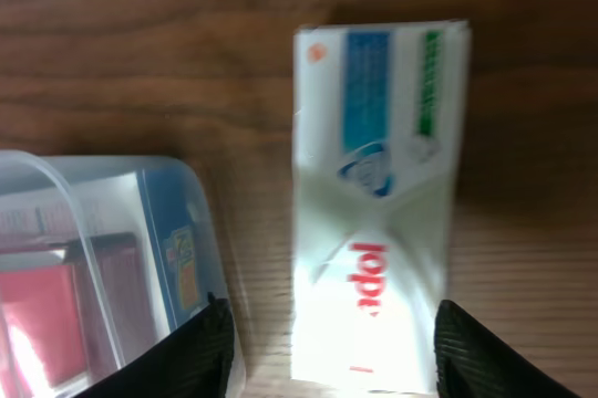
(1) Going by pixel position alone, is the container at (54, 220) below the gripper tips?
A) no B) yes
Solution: A
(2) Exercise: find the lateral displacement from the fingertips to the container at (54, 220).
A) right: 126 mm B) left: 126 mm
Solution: B
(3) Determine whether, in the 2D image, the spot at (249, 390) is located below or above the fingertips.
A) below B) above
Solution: A
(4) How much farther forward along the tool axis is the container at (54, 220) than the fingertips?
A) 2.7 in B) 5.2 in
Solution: A
